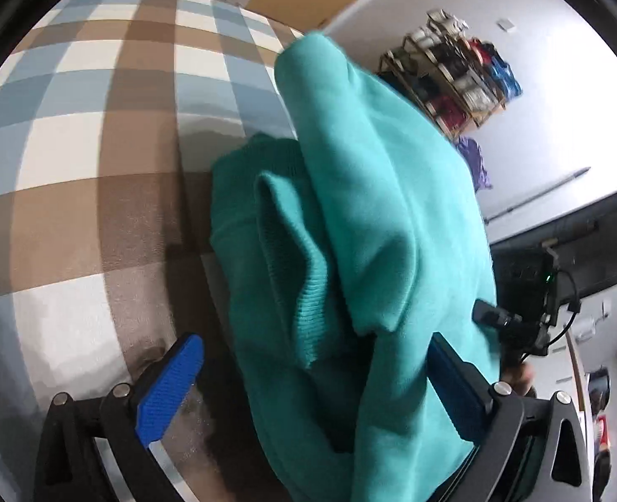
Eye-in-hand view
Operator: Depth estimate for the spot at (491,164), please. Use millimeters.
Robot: 1118 mm.
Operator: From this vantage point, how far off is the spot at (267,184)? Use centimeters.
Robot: 9.5 cm.
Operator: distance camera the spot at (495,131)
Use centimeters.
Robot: 105.2 cm.
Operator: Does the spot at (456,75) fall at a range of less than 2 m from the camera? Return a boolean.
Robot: True
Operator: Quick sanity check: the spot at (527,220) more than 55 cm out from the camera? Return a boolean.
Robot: True
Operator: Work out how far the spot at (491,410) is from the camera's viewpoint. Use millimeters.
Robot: 53 mm.
